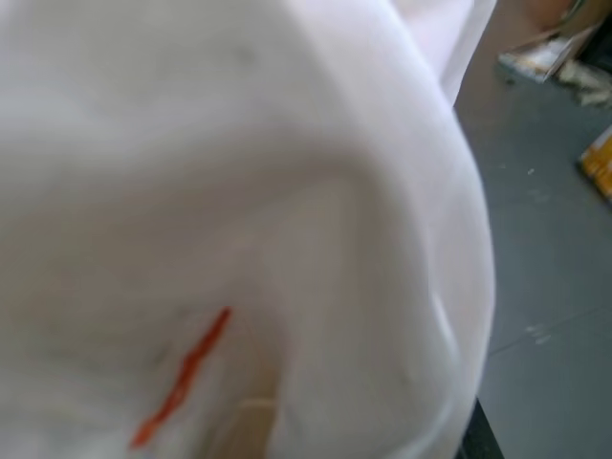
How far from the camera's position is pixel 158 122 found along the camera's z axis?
0.320ft

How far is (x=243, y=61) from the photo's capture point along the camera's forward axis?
0.324ft

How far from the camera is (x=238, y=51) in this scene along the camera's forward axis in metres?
0.10

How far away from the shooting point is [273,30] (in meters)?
0.13

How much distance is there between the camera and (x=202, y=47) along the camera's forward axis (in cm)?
9.7

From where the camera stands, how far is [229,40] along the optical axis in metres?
0.10

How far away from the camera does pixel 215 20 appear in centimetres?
9.9

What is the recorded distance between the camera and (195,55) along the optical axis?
3.77 inches

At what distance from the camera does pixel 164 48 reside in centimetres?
9.7
